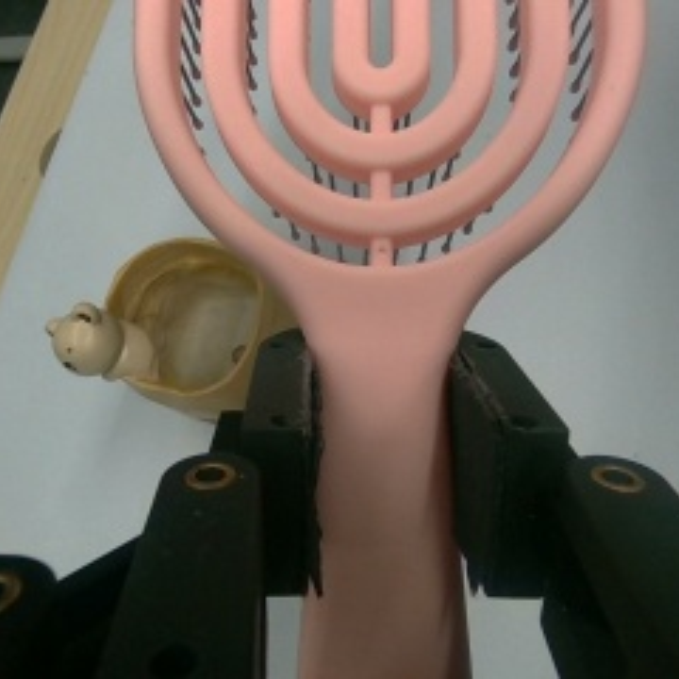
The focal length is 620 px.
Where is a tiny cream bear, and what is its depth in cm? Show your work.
Pixel: (100, 343)
Opposite edges: (51, 337), (150, 344)
Size in the image = √((150 - 51)² + (344 - 337)²) = 99 px
True size ≈ 3.6 cm
Distance = focal length × true size / size in the image = 620 × 3.6 / 99 = 22.5 cm
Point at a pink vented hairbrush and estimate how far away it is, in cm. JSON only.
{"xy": [420, 148], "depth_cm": 7.9}
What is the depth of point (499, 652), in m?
0.24
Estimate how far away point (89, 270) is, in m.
0.38
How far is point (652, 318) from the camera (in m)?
0.26
